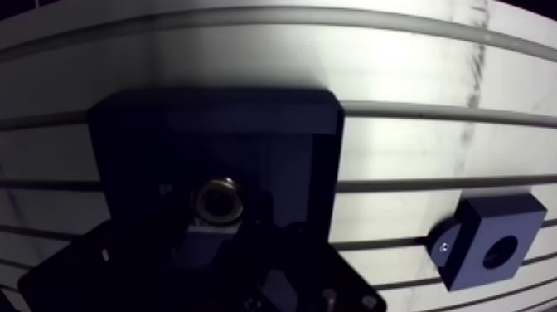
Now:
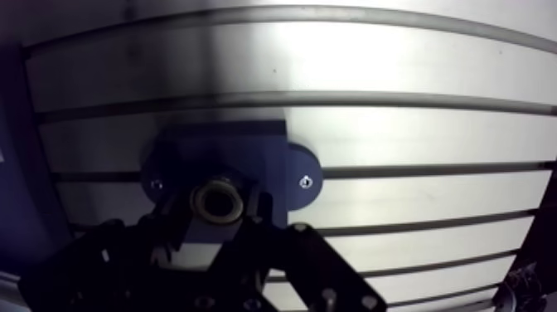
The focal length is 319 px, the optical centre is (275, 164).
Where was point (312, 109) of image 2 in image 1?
[543, 186]
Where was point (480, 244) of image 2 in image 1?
out of view
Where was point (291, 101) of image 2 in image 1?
[534, 180]
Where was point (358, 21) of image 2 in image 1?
out of view
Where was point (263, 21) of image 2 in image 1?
[541, 125]
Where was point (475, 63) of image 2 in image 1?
out of view
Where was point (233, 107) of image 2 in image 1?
[508, 185]
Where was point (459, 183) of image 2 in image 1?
out of view
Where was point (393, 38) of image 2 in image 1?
out of view
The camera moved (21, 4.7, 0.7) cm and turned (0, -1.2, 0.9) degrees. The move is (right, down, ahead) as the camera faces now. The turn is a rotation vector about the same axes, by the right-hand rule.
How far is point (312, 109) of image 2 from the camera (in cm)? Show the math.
Match in image 1: (543, 186)
Lens distortion: too large to triangulate
Depth ≈ 18.6 cm
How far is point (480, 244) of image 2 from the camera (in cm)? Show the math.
Match in image 1: out of view, so can't triangulate
Depth ≈ 23.9 cm
